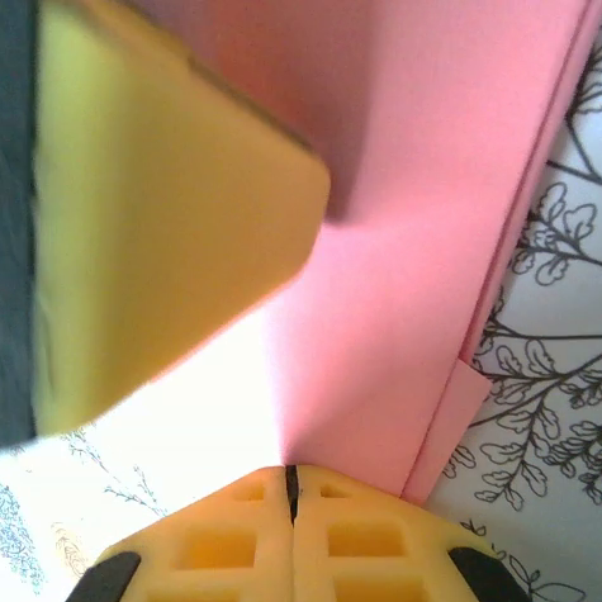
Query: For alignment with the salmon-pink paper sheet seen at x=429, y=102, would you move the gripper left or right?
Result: Right for the salmon-pink paper sheet seen at x=429, y=102.
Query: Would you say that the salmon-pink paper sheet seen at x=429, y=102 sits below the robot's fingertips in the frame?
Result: No.
